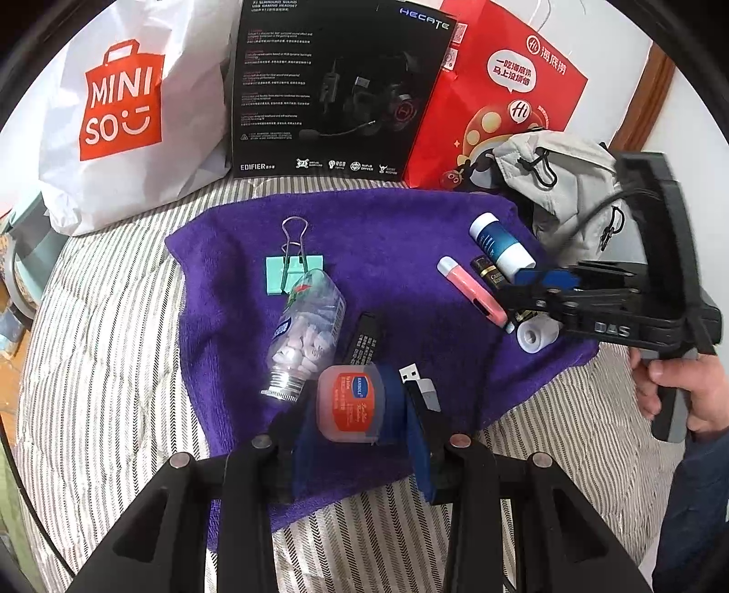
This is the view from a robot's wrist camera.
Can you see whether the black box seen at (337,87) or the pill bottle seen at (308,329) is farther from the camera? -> The black box
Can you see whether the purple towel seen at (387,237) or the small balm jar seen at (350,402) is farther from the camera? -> The purple towel
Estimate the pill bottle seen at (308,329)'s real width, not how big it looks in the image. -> 0.037 m
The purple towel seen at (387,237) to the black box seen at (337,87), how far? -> 0.168 m
